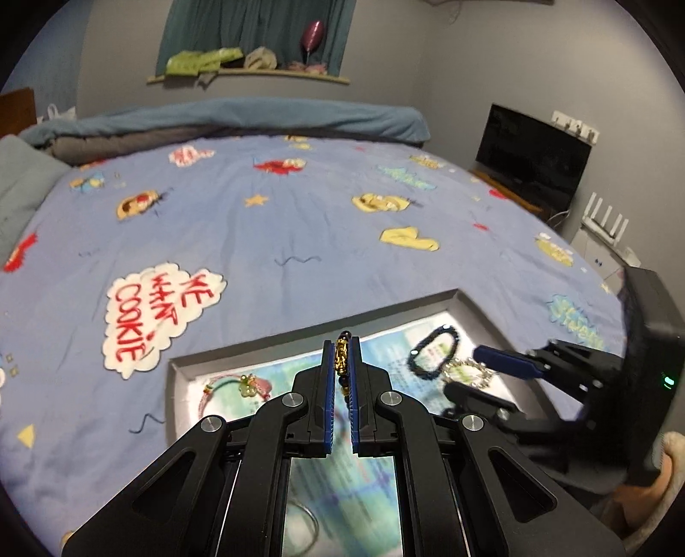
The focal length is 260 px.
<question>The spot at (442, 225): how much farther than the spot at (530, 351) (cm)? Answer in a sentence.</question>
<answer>Relative to the camera, the spot at (442, 225) is deeper than the spot at (530, 351) by 31.8 centimetres.</answer>
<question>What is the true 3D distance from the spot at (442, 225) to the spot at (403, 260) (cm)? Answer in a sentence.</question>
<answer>The straight-line distance between the spot at (442, 225) and the spot at (403, 260) is 17.8 centimetres.</answer>
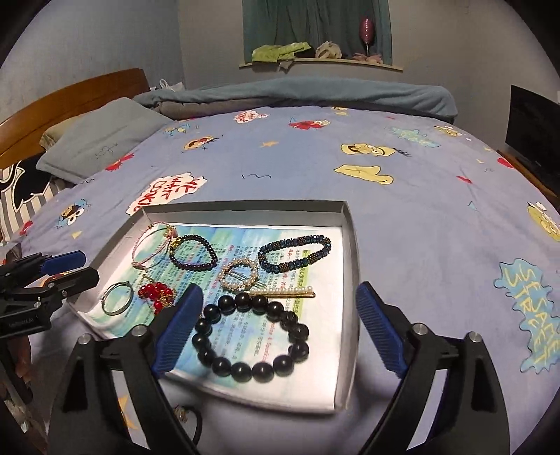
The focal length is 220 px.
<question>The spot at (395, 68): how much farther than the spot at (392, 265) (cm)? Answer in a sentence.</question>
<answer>Relative to the camera, the spot at (395, 68) is deeper than the spot at (392, 265) by 122.2 centimetres.</answer>
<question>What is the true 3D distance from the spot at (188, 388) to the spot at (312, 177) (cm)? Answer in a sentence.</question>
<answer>The straight-line distance between the spot at (188, 388) and the spot at (312, 177) is 32.6 centimetres.</answer>
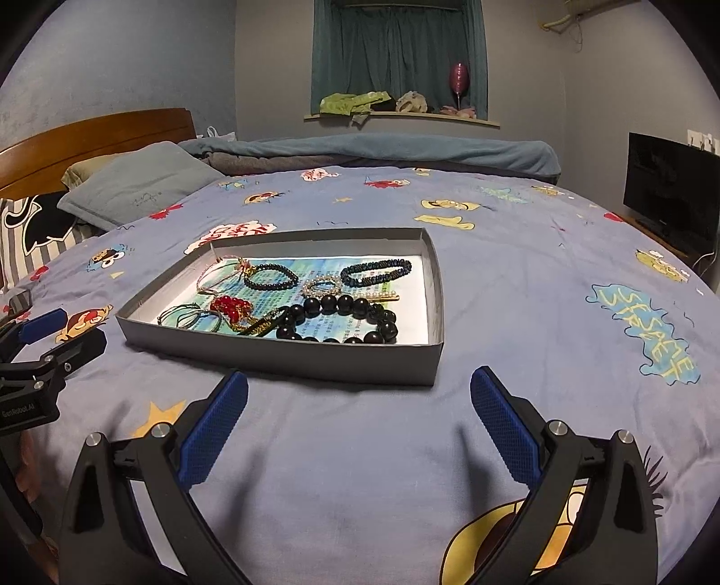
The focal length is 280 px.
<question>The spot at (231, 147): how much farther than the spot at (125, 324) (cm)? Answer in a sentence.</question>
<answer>Relative to the camera, the spot at (231, 147) is deeper than the spot at (125, 324) by 92.4 centimetres.</answer>
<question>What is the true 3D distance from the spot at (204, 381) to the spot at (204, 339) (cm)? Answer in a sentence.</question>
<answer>The straight-line distance between the spot at (204, 381) and the spot at (204, 339) is 3.2 centimetres.</answer>
